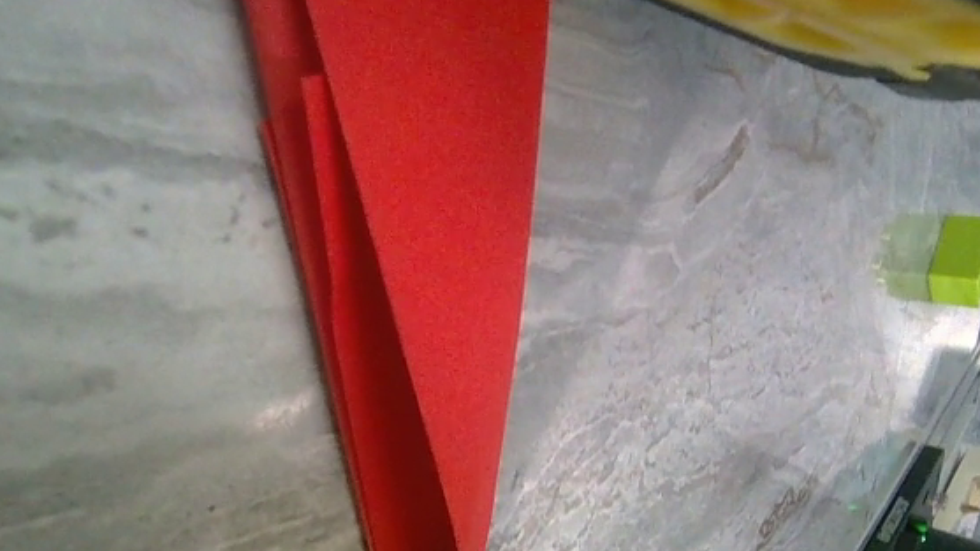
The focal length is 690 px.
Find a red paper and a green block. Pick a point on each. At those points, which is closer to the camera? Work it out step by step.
Red paper: at (402, 71), depth: about 6.7 cm
Green block: at (968, 261), depth: about 30.1 cm
Comparison: 6.7 < 30.1
Answer: red paper
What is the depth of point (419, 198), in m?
0.07
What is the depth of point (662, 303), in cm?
12.5
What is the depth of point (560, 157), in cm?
9.4
